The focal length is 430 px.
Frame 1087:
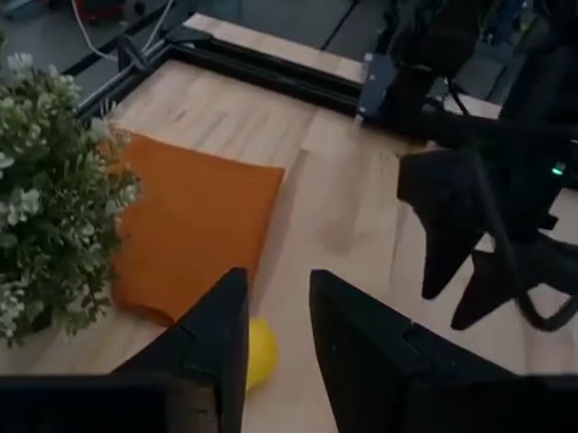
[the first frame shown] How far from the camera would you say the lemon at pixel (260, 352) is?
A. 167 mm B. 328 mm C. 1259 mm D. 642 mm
B
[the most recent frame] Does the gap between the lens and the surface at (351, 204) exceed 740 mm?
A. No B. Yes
A
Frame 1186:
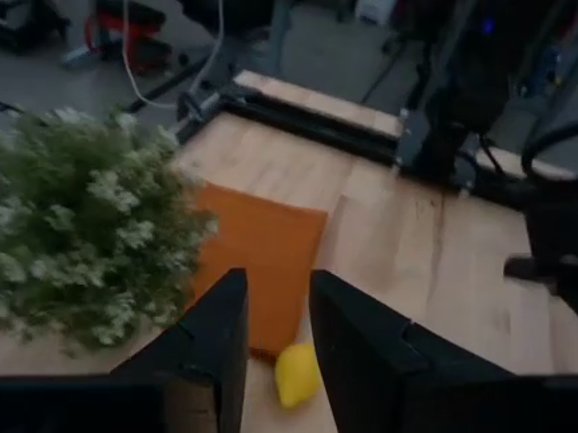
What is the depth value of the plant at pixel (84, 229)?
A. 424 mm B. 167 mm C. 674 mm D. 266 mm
D
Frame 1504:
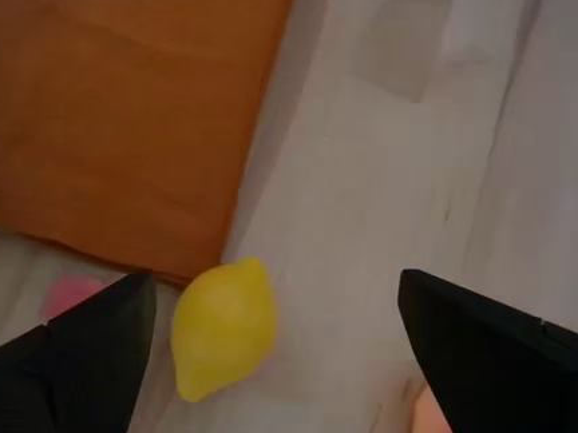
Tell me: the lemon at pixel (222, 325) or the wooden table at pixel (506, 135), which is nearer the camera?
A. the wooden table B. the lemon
B
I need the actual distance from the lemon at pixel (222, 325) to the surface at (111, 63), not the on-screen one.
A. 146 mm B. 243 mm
A
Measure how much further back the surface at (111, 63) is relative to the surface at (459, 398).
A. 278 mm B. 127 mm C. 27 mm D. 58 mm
B
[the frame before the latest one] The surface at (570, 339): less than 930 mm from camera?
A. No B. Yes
B
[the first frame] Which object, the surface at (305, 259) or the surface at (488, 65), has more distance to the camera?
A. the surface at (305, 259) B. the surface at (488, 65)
B
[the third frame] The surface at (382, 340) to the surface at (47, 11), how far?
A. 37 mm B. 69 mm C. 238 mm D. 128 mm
C
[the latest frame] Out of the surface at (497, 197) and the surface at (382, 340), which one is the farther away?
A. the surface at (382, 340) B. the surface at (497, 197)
B
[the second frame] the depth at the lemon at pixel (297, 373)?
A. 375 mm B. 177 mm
A
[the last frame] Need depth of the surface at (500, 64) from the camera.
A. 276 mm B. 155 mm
A
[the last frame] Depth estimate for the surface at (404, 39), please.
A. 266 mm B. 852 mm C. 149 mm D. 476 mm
A
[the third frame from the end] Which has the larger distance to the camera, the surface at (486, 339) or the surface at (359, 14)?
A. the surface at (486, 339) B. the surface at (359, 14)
B
